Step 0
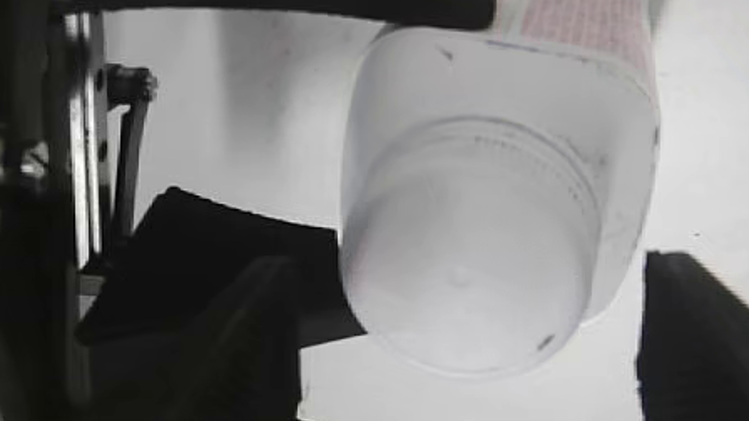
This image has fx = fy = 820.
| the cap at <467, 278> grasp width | 0.039m |
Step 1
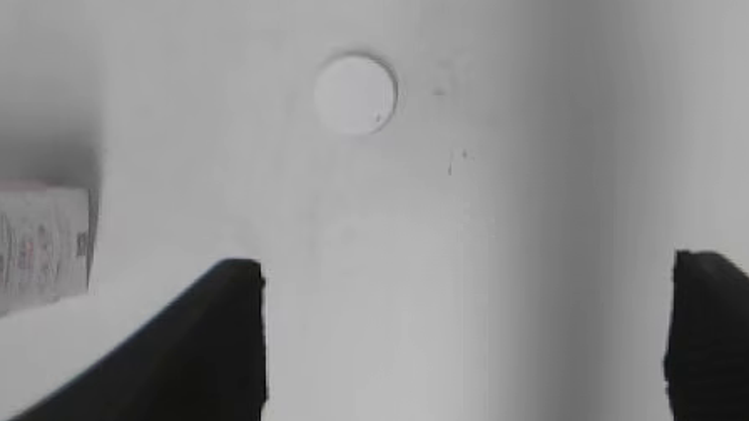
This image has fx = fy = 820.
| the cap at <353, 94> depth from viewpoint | 0.389m |
